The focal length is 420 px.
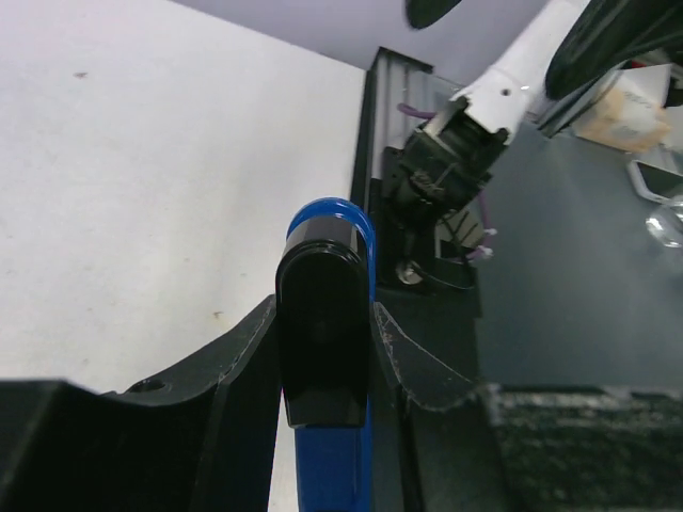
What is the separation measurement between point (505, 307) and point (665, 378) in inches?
8.93

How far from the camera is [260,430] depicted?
0.359 ft

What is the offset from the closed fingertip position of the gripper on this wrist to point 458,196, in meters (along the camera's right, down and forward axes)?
(0.115, -0.076, 0.239)

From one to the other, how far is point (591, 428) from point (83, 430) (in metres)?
0.046

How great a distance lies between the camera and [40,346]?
31.8 cm

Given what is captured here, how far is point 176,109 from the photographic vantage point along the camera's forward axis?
0.470 m

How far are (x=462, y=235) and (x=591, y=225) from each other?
23.8cm

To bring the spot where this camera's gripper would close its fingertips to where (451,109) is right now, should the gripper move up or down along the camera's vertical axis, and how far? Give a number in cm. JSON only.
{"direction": "up", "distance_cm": 14.9}

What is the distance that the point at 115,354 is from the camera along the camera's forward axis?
33.2 centimetres

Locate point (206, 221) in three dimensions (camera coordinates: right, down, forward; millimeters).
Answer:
(-131, -39, 413)

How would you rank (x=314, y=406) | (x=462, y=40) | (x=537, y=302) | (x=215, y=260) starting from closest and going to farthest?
(x=314, y=406) → (x=215, y=260) → (x=537, y=302) → (x=462, y=40)

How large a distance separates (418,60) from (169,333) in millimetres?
549

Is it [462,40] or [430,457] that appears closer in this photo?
[430,457]

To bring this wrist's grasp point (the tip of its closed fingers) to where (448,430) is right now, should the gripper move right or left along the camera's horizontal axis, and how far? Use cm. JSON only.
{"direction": "right", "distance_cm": 1.7}

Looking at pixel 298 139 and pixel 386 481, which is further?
pixel 298 139

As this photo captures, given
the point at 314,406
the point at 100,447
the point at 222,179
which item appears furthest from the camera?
the point at 222,179

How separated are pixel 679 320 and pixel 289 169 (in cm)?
55.8

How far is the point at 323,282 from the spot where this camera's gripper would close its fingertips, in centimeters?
3.4

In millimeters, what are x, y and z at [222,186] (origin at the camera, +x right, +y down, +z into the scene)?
(-122, -78, 439)

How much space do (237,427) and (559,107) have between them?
72.0 centimetres

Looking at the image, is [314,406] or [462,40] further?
[462,40]

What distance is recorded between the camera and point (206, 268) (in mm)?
390

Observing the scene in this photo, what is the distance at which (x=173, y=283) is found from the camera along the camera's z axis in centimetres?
37.3

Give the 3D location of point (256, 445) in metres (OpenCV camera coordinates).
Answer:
(-0.021, 0.047, 0.106)

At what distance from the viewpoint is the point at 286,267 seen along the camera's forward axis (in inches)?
4.59

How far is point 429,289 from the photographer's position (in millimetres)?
453

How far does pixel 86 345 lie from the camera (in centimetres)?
32.8
